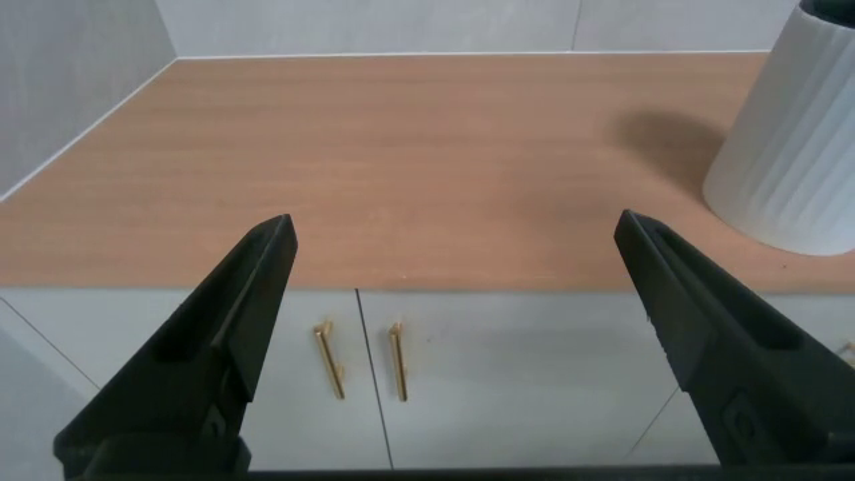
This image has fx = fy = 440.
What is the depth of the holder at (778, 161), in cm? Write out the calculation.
Physical size ≈ 19.0 cm
Endpoints: (778, 38), (778, 247)
Size in pixels = 247 - 38 = 209 px
Distance = focal length * physical size / size in pixels = 440 * 19.0 / 209 = 40.0 cm
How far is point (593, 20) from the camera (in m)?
0.806
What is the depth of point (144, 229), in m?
0.472
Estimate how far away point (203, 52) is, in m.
0.870
